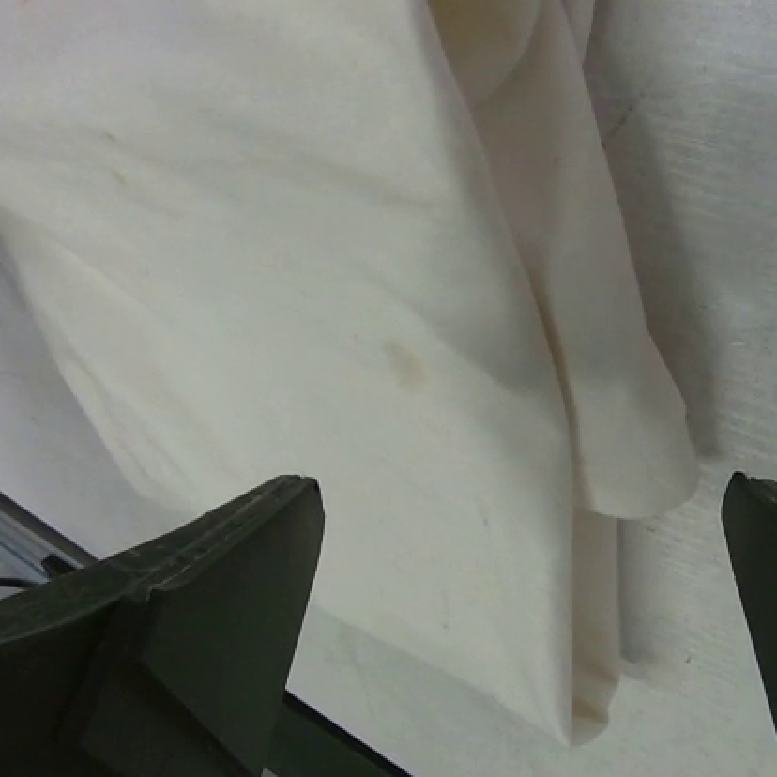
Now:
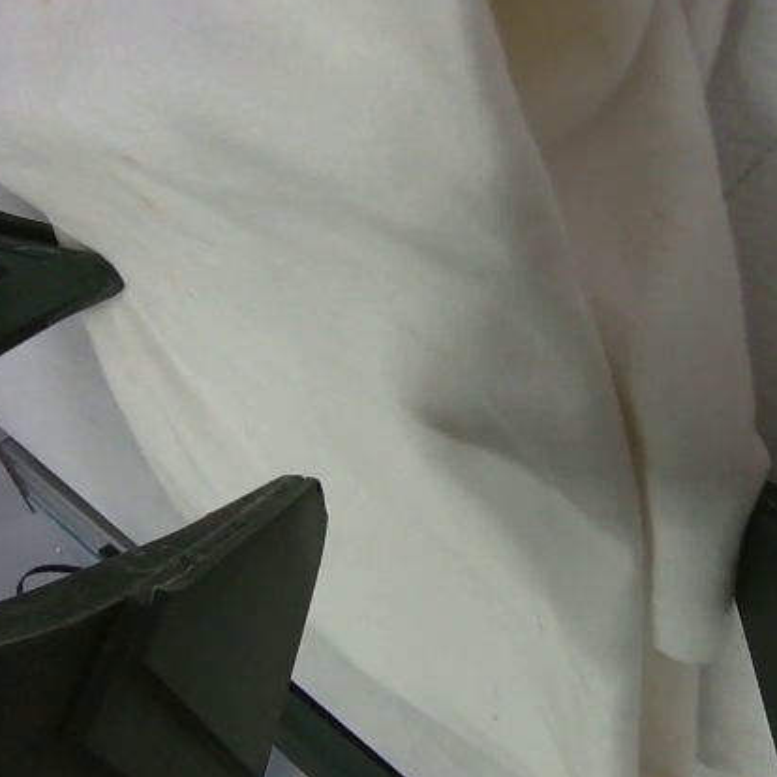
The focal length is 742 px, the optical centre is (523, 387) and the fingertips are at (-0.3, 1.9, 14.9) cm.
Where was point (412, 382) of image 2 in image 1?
[364, 319]
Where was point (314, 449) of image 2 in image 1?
[273, 402]
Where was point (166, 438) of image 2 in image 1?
[117, 416]
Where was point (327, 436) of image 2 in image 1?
[286, 386]
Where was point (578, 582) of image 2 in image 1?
[516, 468]
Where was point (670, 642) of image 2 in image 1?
[600, 501]
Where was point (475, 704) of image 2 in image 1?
[426, 617]
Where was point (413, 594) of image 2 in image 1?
[361, 526]
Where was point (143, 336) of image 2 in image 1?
[99, 321]
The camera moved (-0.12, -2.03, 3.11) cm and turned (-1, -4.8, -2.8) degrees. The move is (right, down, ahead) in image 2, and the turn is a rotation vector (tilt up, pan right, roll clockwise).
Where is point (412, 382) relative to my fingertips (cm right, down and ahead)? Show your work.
In image 1: (364, 319)
Lens distortion: small
With the camera's turn undone = (364, 319) rotated by (1, 4.8, 2.8) degrees = (432, 301)
Disparity in y = 301 - 382 = -81 px
Pixels from centre = 301 - 387 = -86 px
Depth = (focal length * move down - pixels from centre * move ahead) / disparity = (742 * (-2.03) - (-86) * 3.11) / (-81) = (-1506.26 - (-267.46)) / (-81) = -1238.8 / (-81) = 15.3 cm
Right of the camera = (x - centre x) * depth / focal length = (412 - 523) * 15.3 / 742 = -2.3 cm
Down from the camera = (y - centre y) * depth / focal length = (382 - 387) * 15.3 / 742 = -0.1 cm
From the fingertips = (right, down, depth) - fingertips = (-2.3, -0.1, 15.3) - (-0.3, 1.9, 14.9) = (-2.0, -2.0, 0.4) cm
Would the fingertips close on that exact spot? no
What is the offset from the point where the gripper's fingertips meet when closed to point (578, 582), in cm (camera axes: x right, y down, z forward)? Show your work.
In image 1: (516, 468)
Lens distortion: small
With the camera's turn undone = (516, 468) rotated by (1, 4.8, 2.8) degrees = (575, 456)
Disparity in y = 456 - 582 = -126 px
Pixels from centre = 456 - 387 = 69 px
Depth = (focal length * move down - pixels from centre * move ahead) / disparity = (742 * (-2.03) - 69 * 3.11) / (-126) = (-1506.26 - 214.59) / (-126) = -1720.85 / (-126) = 13.7 cm
Right of the camera = (x - centre x) * depth / focal length = (578 - 523) * 13.7 / 742 = 1.0 cm
Down from the camera = (y - centre y) * depth / focal length = (582 - 387) * 13.7 / 742 = 3.6 cm
From the fingertips = (right, down, depth) - fingertips = (1.0, 3.6, 13.7) - (-0.3, 1.9, 14.9) = (1.3, 1.7, -1.2) cm
Would the fingertips close on that exact spot? yes
